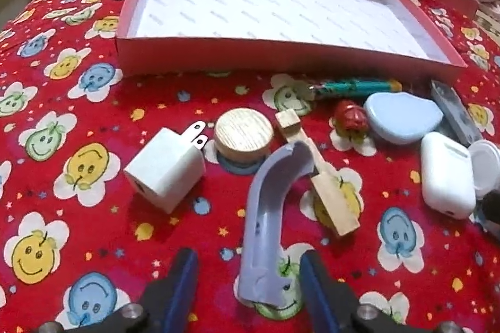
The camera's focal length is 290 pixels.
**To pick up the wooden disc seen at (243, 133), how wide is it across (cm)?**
3.0 centimeters

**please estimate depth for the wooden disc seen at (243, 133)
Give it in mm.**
149 millimeters

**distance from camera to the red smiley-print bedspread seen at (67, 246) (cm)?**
12.2 centimeters

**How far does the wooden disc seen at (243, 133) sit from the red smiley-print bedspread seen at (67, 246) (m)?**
0.108 meters

